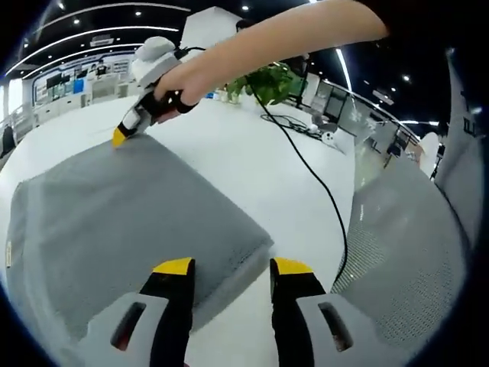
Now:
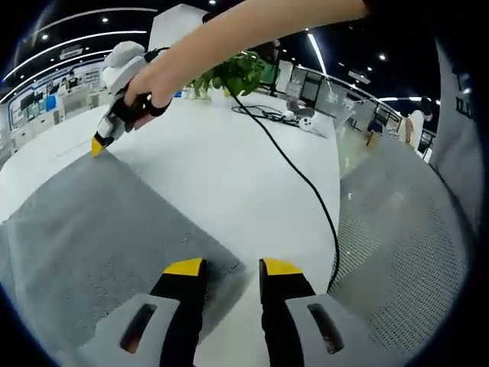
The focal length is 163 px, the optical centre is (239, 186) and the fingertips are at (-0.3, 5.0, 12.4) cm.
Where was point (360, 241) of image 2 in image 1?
[367, 254]
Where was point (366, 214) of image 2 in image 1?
[376, 232]
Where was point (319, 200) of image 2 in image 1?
[334, 205]
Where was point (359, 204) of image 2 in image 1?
[371, 223]
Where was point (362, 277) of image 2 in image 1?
[367, 286]
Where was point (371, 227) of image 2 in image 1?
[379, 243]
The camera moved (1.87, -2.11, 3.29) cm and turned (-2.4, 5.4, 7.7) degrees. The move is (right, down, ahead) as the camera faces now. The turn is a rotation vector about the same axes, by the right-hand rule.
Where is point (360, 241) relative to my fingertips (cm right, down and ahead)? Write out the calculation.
In image 1: (367, 254)
Lens distortion: too large to triangulate
Depth ≈ 16.9 cm
Right of the camera ≈ 16.8 cm
Down from the camera ≈ 7.7 cm
From the fingertips = (right, down, depth) − fingertips = (16.8, 7.7, 16.9) − (-0.3, 5.0, 12.4) = (17.1, 2.7, 4.5) cm
Between the fingers? no
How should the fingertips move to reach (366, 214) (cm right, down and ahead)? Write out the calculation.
In image 1: (376, 232)
Lens distortion: too large to triangulate
Depth ≈ 19.3 cm
Right of the camera ≈ 19.8 cm
Down from the camera ≈ 4.4 cm
From the fingertips = (right, down, depth) − fingertips = (19.8, 4.4, 19.3) − (-0.3, 5.0, 12.4) = (20.1, -0.6, 6.9) cm
Between the fingers? no
